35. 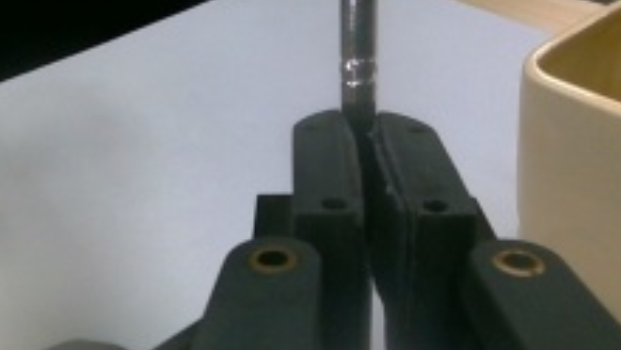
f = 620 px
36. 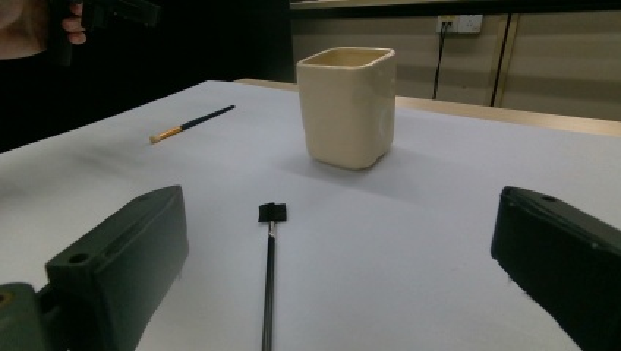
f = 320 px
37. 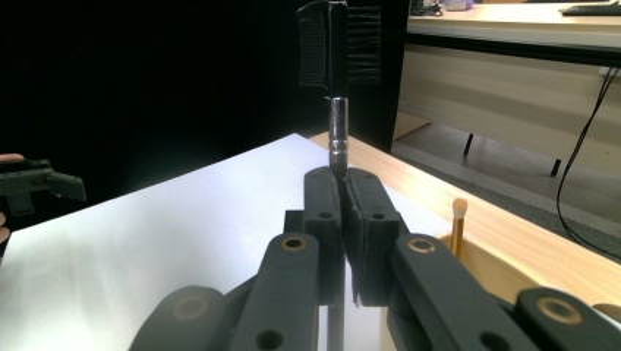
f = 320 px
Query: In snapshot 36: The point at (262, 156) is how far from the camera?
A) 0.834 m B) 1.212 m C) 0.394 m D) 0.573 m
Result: C
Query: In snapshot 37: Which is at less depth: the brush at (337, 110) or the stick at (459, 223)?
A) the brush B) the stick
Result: A
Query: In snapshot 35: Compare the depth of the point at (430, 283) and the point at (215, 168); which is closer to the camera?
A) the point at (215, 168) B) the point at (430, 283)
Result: B
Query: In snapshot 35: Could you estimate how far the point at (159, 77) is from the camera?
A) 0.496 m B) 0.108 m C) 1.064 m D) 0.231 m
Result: A
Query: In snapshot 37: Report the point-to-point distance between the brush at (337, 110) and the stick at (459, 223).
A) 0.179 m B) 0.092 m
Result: A
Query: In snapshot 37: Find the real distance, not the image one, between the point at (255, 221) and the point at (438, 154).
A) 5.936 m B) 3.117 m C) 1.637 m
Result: C
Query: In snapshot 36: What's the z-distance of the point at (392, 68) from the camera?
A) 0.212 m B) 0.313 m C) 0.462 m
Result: B
